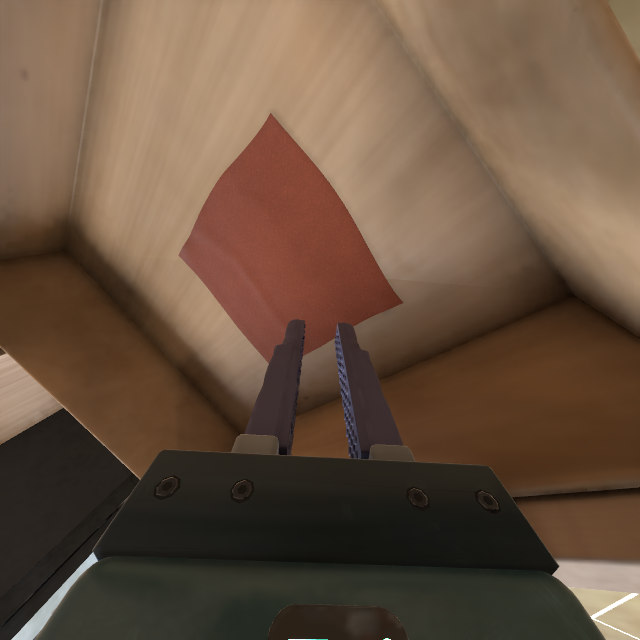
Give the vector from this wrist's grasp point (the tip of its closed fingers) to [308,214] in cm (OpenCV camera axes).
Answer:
(-1.1, -10.7, 5.6)

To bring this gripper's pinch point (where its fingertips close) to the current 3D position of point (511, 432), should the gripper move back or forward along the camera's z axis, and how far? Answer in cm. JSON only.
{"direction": "back", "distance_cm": 3.7}

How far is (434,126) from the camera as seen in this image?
16.7 cm

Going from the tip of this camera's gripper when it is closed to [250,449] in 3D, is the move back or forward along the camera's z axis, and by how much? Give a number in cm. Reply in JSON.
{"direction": "back", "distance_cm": 10.1}

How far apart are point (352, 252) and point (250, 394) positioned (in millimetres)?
276

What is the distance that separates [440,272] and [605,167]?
13.7cm

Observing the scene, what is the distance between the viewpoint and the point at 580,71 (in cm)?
5.7

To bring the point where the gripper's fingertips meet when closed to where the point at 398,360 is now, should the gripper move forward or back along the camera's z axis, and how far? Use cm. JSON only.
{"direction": "forward", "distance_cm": 8.9}

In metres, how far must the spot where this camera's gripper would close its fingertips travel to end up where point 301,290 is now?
0.105

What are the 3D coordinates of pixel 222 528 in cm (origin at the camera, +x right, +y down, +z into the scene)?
(-1.8, 3.8, 4.3)

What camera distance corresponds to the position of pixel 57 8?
19.7 centimetres

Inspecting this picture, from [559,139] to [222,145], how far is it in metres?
0.248

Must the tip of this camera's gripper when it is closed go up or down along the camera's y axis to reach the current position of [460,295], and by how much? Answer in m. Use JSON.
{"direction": "up", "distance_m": 0.030}

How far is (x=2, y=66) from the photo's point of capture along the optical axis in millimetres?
202

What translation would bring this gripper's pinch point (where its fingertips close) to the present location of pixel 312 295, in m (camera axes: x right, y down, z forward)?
(-0.008, -0.035, 0.092)

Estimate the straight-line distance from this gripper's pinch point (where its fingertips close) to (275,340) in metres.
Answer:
0.153

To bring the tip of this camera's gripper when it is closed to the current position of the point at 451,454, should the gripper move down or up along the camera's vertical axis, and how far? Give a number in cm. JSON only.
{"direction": "down", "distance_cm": 7.2}

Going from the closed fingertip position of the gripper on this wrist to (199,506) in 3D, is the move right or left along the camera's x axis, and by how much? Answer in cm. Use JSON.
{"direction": "left", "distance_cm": 2.3}

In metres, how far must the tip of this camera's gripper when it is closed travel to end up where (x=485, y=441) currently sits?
0.116

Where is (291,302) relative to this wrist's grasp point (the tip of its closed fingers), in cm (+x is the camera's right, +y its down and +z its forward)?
(-3.3, -2.8, 10.6)
